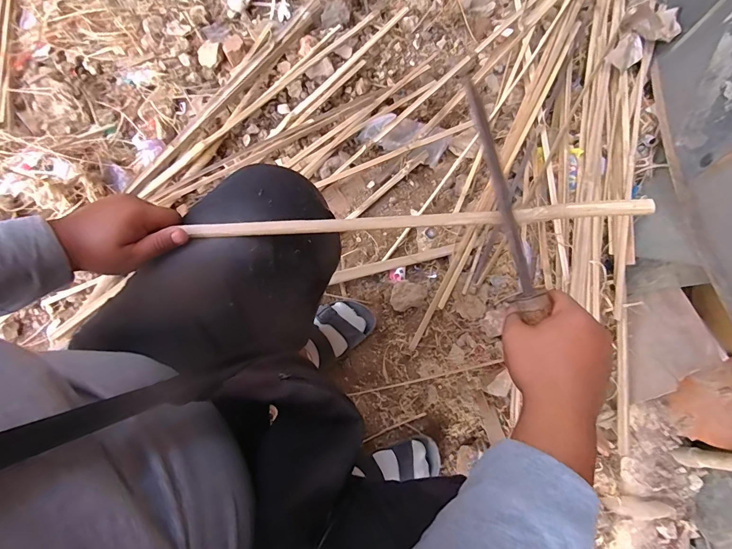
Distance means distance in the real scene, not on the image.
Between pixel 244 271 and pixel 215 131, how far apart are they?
0.618m

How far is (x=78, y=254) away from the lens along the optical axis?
37.5 centimetres

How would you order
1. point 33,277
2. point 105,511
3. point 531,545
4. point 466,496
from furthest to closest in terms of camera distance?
point 33,277 > point 466,496 > point 531,545 > point 105,511

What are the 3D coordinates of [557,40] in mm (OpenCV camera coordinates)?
(470, -576, 903)

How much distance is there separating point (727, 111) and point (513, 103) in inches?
16.26

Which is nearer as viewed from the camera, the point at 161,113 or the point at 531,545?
the point at 531,545

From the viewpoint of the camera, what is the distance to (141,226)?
15.48 inches

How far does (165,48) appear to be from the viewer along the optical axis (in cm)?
96.7

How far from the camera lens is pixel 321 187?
2.743 feet

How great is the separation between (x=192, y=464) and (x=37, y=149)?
0.909 m

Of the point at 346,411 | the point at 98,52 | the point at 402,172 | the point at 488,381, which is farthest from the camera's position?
the point at 98,52

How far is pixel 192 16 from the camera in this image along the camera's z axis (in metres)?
1.002

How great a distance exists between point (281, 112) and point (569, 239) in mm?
758

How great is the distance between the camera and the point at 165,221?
0.411 m

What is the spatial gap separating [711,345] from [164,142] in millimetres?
1165

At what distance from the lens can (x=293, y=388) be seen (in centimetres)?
31.6

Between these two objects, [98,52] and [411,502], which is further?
[98,52]

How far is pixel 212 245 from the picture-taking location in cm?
40.4

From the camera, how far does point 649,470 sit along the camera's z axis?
0.670 meters

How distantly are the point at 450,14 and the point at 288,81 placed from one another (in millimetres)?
481

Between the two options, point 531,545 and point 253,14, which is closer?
point 531,545

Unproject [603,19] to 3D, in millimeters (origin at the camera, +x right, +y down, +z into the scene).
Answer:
(623, -668, 959)

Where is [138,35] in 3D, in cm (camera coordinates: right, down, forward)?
(-61.0, -63.9, 98.0)
